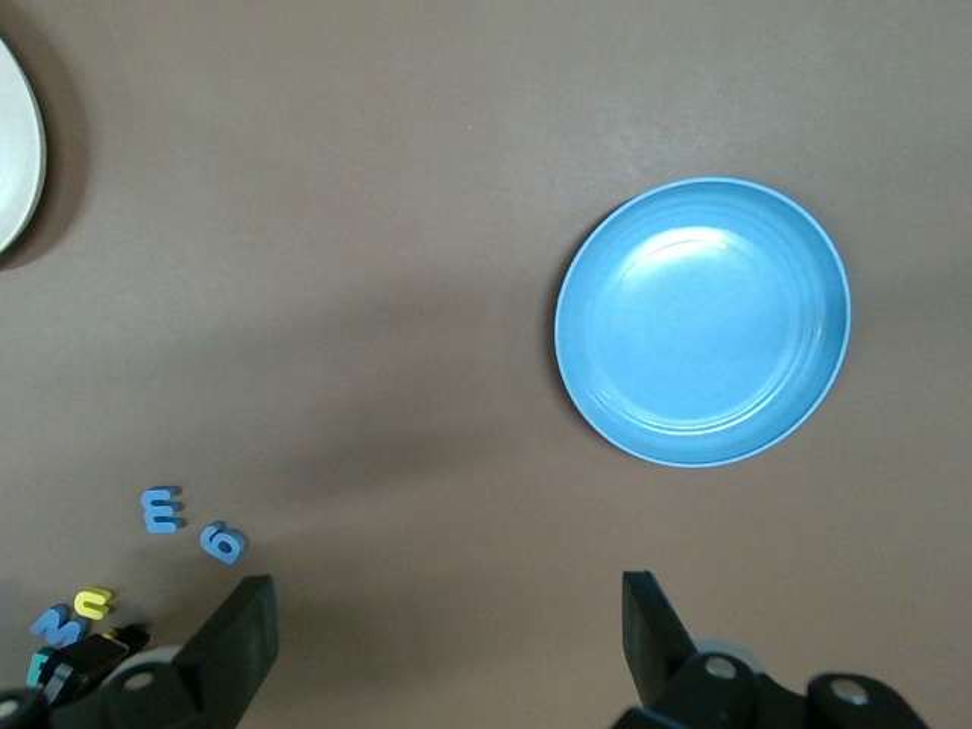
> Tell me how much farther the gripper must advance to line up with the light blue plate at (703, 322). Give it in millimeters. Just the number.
258
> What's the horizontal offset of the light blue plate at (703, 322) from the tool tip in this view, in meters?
right: 0.165
